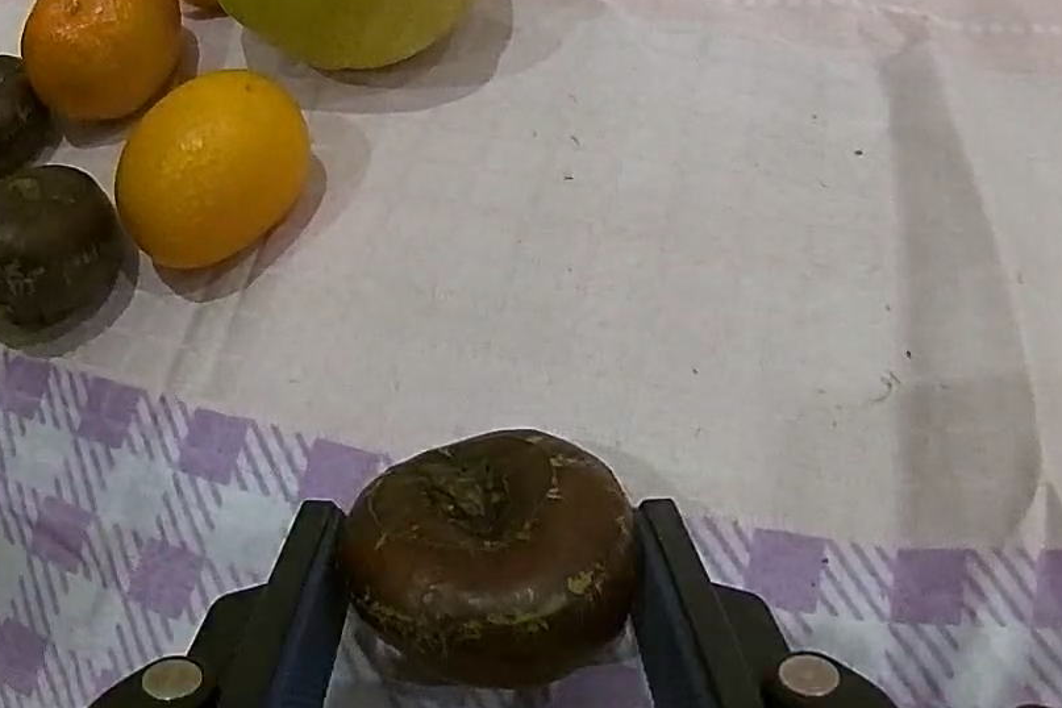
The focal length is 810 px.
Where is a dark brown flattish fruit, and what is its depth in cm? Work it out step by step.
Pixel: (486, 554)
Edge pixels: (359, 610), (634, 518)
Apparent size = sqrt((634 - 359)^2 + (610 - 518)^2) = 290 px
True size: about 3.8 cm
Distance = focal length * true size / apparent size = 810 * 3.8 / 290 = 10.6 cm
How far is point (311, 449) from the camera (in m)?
0.137
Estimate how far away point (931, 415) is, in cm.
12.5
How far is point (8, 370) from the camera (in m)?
0.152
